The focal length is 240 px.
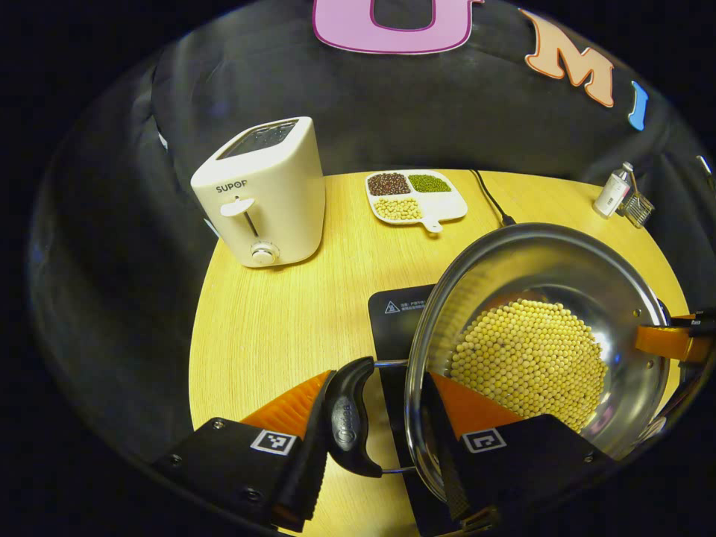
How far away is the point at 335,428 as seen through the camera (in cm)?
8.5

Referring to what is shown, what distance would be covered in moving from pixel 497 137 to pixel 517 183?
125mm

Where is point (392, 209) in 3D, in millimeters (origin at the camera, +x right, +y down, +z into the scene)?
(50, -100, 339)

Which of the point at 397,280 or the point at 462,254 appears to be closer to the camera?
the point at 462,254

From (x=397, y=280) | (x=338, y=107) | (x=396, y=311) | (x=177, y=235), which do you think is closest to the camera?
(x=396, y=311)

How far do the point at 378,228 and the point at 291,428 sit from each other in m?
0.29

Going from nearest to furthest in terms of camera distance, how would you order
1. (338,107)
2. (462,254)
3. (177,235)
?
(462,254), (338,107), (177,235)

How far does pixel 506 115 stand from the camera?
0.990 feet

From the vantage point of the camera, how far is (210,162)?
20.7cm

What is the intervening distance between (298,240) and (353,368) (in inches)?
7.27

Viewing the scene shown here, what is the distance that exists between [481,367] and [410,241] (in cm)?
20.5

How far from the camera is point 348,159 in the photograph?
405 mm

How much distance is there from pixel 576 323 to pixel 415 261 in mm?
210

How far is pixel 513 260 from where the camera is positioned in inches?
6.44

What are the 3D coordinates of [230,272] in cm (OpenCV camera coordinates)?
(-17.2, 0.5, 28.9)

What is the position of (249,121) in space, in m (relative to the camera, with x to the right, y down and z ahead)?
(-0.193, -0.284, 0.303)

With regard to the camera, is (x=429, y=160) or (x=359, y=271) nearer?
(x=359, y=271)

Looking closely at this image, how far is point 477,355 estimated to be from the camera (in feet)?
0.53

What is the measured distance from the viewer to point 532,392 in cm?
12.8

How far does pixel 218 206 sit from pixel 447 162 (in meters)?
0.43

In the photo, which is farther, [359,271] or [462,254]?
[359,271]

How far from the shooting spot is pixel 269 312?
0.25 m

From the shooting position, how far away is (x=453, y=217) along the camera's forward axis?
1.056 feet
